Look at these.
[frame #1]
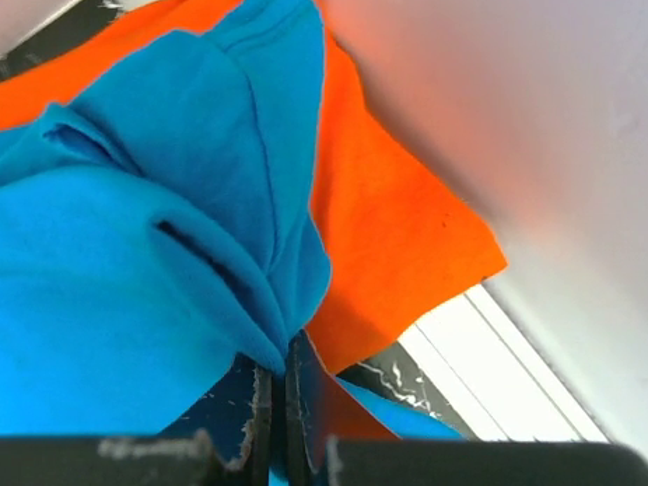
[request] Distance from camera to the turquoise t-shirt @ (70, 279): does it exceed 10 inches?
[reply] No.
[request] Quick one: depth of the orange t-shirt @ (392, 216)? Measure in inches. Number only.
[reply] 9.9
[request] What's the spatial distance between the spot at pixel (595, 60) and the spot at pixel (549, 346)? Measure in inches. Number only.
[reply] 6.6
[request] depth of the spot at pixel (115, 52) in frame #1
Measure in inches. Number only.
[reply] 9.8
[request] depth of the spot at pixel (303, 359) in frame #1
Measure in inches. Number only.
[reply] 4.6
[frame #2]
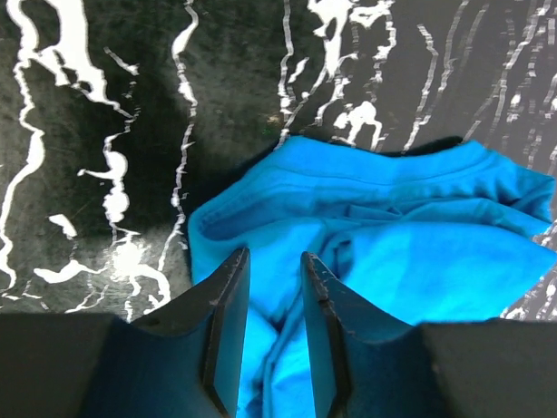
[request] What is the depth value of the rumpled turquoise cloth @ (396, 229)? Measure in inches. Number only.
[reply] 7.3
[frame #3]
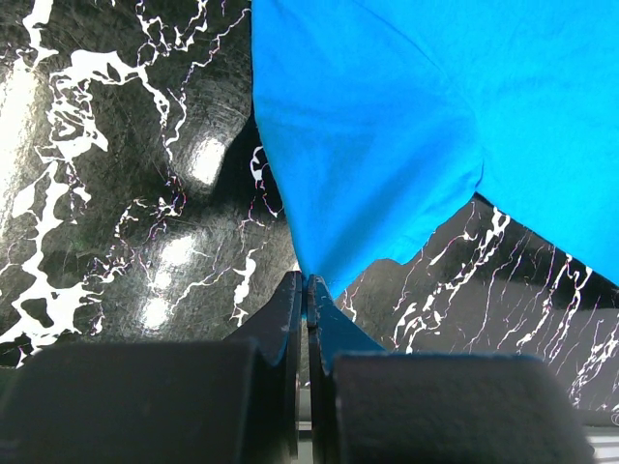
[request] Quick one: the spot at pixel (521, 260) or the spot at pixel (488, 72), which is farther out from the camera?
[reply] spot at pixel (521, 260)
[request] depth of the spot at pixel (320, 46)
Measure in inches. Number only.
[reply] 7.8
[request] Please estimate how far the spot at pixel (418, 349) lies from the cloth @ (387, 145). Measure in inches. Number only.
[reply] 7.0
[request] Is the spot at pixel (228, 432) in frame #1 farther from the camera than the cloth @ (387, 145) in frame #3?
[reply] No.
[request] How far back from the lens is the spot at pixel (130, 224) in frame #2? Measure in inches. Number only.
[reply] 5.7
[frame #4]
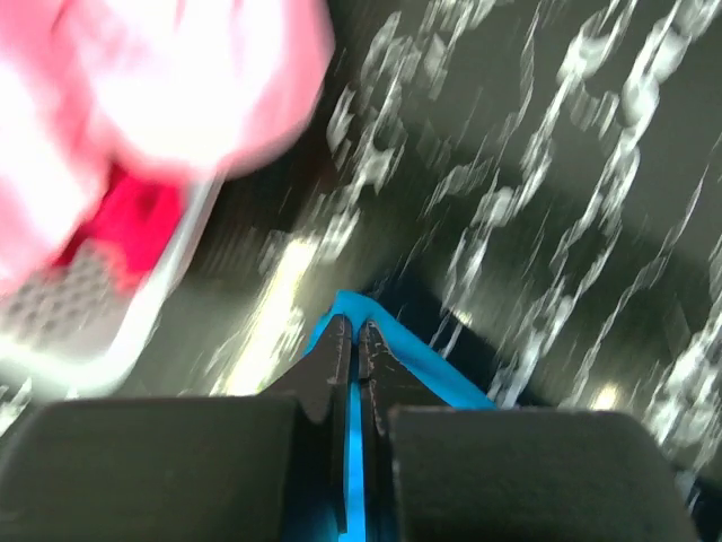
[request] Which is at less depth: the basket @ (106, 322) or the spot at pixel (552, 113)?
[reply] basket @ (106, 322)
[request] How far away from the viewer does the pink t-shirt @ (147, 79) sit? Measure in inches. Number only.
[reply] 7.1
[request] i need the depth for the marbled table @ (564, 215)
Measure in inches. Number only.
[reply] 11.0
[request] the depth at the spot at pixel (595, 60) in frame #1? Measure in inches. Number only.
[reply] 5.4
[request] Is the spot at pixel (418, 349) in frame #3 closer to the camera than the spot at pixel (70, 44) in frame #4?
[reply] No.
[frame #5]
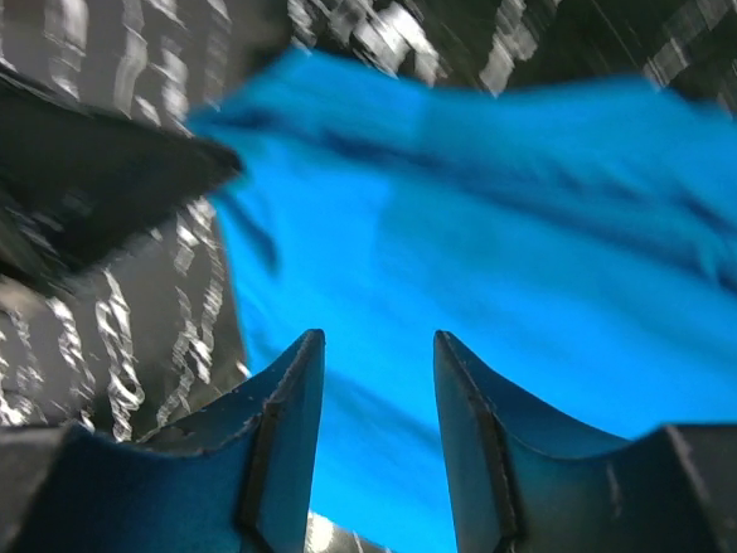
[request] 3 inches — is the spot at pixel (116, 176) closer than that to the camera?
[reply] No.
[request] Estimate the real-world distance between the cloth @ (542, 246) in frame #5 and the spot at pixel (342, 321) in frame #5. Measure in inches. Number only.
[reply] 3.4
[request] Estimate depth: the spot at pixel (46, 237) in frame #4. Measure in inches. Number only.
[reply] 7.8
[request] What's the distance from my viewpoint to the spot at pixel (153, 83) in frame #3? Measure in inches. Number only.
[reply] 6.8
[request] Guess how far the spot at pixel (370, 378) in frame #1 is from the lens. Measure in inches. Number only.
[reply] 10.7
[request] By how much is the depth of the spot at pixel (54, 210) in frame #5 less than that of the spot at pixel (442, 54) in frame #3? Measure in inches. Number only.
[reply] 3.1
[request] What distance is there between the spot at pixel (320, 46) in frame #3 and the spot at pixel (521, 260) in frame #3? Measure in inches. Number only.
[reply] 10.5
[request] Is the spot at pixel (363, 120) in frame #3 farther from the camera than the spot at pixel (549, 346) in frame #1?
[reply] No.
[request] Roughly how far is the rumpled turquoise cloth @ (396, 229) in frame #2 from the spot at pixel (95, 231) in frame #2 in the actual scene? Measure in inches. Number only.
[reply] 5.6
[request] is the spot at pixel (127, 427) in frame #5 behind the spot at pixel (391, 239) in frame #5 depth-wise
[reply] Yes.
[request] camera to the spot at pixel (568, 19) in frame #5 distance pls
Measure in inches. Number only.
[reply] 6.6
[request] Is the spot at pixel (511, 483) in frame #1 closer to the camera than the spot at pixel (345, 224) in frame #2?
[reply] Yes.
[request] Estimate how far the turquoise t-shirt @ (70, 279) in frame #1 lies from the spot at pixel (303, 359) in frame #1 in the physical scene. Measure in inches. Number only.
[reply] 3.9
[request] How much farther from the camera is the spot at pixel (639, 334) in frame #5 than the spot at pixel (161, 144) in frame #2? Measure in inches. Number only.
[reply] 1.1
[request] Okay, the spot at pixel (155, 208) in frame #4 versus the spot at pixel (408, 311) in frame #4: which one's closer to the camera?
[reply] spot at pixel (155, 208) in frame #4
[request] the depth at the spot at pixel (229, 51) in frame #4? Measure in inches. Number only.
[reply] 6.8
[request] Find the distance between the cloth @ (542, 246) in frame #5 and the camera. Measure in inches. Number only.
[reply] 6.7
